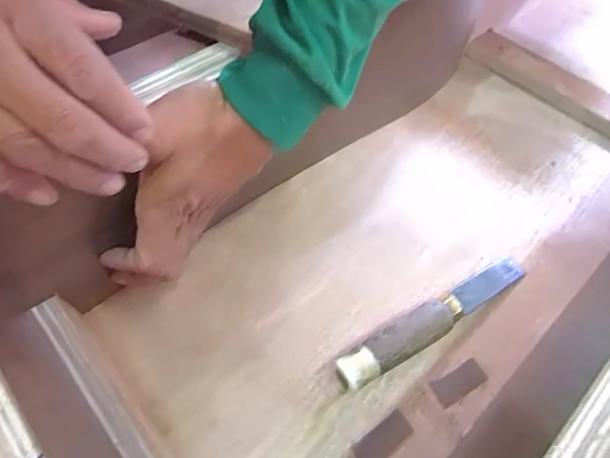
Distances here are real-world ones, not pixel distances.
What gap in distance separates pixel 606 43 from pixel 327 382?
2.049 feet

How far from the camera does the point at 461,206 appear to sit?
42.2 centimetres

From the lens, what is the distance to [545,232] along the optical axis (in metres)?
0.401

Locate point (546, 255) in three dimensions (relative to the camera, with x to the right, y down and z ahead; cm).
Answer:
(22.5, 2.4, 38.2)

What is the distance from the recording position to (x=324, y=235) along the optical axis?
15.71 inches

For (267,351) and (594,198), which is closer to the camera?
(267,351)

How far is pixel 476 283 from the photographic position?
0.362m

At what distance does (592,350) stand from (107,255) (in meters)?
0.413

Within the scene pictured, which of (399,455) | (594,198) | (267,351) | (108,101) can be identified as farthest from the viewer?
(594,198)

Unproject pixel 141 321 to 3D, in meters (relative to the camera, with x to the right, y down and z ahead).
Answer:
(-0.133, 0.075, 0.334)

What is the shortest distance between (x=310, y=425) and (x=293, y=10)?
0.919 feet

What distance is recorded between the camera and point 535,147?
466mm

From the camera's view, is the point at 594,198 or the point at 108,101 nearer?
the point at 108,101

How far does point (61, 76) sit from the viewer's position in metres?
0.175

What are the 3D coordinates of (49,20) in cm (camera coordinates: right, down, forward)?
(-10.6, -8.6, 17.0)

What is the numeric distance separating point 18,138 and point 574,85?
1.896 ft

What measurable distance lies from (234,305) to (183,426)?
0.329 ft

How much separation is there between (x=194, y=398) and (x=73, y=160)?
0.195m

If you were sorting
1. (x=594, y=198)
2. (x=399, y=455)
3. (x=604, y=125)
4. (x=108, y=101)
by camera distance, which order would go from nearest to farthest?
1. (x=108, y=101)
2. (x=399, y=455)
3. (x=594, y=198)
4. (x=604, y=125)

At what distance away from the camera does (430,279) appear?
367 mm

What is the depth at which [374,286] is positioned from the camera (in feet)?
1.195

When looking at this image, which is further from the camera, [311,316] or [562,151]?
[562,151]

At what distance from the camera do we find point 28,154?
7.17 inches
